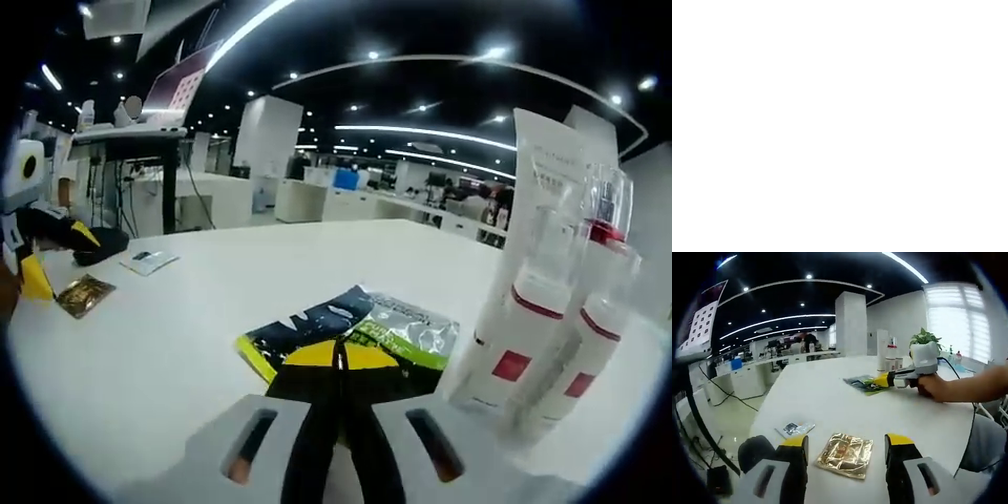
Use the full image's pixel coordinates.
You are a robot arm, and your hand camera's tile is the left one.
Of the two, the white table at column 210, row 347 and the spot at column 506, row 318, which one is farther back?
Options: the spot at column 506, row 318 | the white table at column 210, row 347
the white table at column 210, row 347
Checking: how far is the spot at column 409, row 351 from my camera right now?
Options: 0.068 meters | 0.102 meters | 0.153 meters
0.153 meters
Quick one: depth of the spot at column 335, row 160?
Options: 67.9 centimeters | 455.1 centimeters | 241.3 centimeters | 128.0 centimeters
455.1 centimeters
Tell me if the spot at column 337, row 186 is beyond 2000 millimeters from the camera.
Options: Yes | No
Yes
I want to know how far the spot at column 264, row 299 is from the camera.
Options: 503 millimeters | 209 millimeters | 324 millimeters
209 millimeters
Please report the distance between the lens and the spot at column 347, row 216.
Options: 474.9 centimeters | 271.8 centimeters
271.8 centimeters
